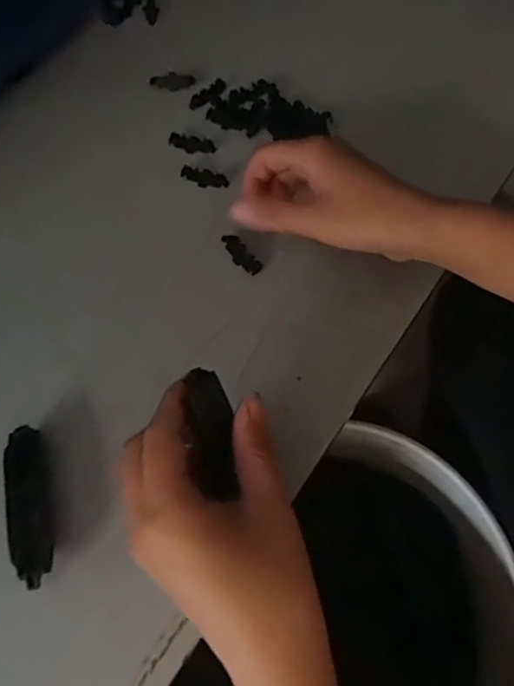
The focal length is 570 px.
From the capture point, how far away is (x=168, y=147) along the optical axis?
16.92 inches

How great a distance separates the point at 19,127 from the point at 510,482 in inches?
21.77

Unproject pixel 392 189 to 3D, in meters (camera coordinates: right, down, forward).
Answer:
(0.077, -0.087, 0.318)

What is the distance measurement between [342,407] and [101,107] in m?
0.307

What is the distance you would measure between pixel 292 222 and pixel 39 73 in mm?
282

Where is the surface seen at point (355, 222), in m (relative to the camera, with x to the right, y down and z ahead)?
(0.057, -0.069, 0.322)

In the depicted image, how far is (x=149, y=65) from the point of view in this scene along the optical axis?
18.40 inches

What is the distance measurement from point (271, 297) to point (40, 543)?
7.51 inches

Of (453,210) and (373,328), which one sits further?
(373,328)

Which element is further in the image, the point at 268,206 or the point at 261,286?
the point at 261,286

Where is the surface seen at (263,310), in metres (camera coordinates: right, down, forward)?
(0.004, -0.022, 0.367)

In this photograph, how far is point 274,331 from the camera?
0.362m

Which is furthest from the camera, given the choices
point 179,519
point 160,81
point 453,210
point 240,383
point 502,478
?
point 502,478

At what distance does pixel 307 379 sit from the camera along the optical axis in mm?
350

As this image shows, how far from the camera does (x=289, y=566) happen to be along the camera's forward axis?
0.241m

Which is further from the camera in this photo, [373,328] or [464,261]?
[373,328]

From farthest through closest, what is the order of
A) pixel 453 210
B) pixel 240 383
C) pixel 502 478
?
1. pixel 502 478
2. pixel 240 383
3. pixel 453 210

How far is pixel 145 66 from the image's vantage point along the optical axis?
468mm

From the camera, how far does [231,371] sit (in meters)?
0.353

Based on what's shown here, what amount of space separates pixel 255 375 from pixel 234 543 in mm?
132

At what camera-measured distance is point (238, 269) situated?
0.377 metres

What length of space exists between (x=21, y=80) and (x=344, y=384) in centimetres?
36.0

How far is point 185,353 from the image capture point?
0.359 metres
